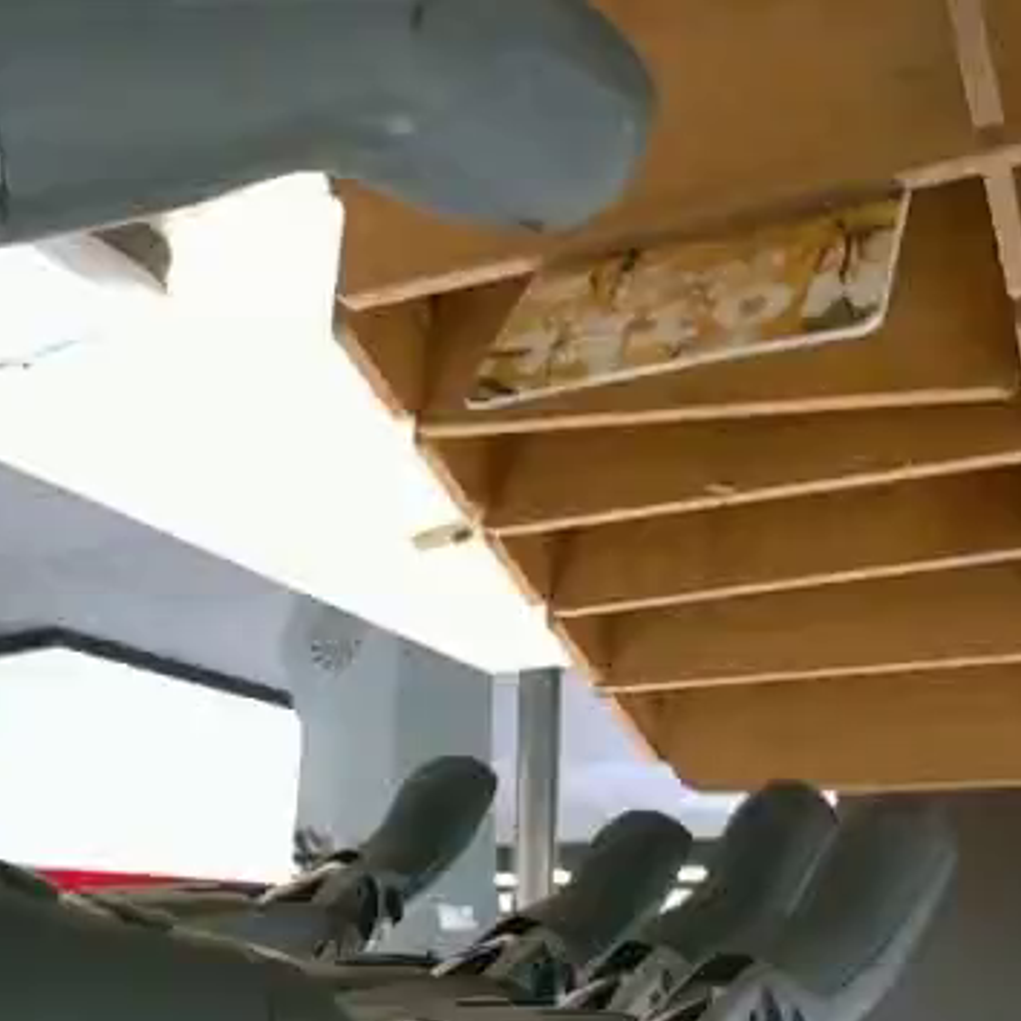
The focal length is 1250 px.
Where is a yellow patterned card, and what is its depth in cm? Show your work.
Location: (687, 304)
Opposite edges: (491, 346), (895, 262)
Size in the image = √((895 - 491)² + (346 - 262)²) = 413 px
Actual size ≈ 5.4 cm
Distance = focal length × actual size / size in the image = 1250 × 5.4 / 413 = 16.3 cm
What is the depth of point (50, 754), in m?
2.97
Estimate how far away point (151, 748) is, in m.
3.13
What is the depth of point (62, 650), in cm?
300.3
